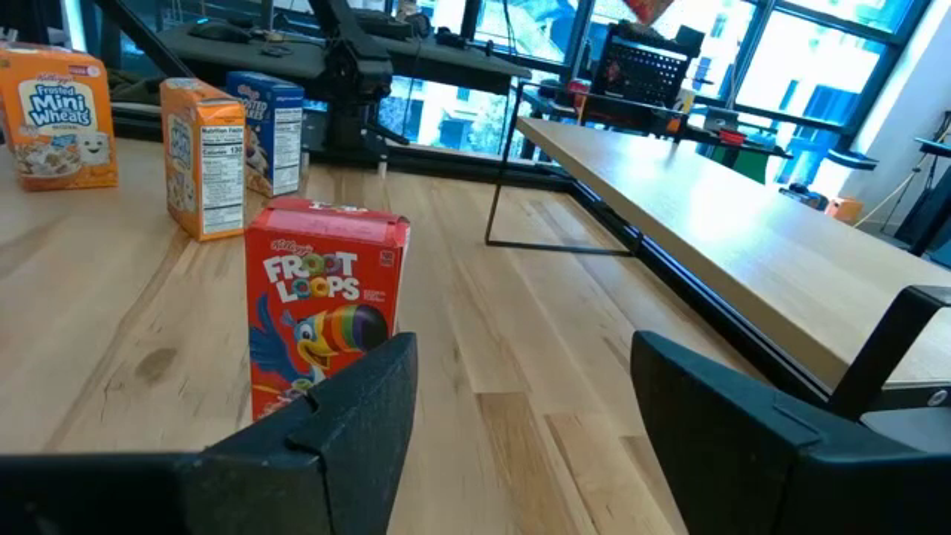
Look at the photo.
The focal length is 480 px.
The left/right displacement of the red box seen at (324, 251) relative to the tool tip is 8.7cm to the left.
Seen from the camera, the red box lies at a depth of 22.7cm.
